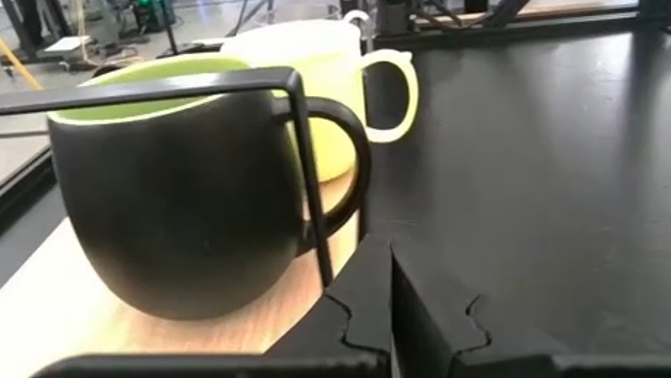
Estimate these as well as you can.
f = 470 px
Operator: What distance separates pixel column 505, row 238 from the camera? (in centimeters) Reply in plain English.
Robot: It's roughly 31.2cm from the lens.
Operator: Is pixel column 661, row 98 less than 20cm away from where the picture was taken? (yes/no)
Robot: No
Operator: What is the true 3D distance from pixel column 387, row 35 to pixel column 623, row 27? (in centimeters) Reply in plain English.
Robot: Roughly 33.2cm in a straight line.
